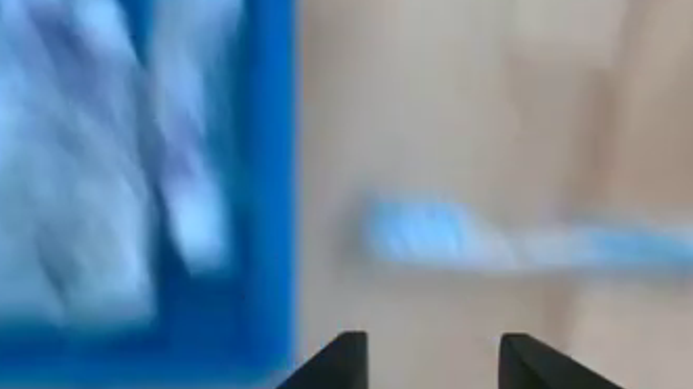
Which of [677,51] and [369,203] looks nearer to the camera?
[369,203]

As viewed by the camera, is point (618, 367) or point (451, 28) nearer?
point (618, 367)

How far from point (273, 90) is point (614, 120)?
0.458ft

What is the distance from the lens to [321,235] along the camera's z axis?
21.7cm

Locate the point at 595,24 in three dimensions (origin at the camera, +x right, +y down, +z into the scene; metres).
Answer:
(0.095, -0.065, 0.259)

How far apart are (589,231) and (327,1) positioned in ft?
0.398

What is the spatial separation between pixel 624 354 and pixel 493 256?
0.189 feet

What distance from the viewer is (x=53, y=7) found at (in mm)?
191

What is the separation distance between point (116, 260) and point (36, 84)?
5.0cm

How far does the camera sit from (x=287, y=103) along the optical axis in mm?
170

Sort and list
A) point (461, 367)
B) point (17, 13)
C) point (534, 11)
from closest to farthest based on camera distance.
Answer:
point (17, 13), point (461, 367), point (534, 11)

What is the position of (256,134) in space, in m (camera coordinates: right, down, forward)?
(-0.023, -0.015, 0.180)

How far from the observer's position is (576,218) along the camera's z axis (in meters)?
0.233

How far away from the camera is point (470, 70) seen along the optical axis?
0.244 m

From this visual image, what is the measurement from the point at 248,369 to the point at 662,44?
208 millimetres

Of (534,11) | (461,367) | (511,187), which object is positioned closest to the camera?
(461,367)

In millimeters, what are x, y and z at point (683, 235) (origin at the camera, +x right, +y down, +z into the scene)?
(121, 15, 237)

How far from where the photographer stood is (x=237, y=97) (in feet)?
0.662

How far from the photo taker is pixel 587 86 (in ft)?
0.819

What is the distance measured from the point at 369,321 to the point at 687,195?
0.128 meters

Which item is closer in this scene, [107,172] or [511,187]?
[107,172]

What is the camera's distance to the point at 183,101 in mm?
199

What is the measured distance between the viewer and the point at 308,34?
0.238 metres
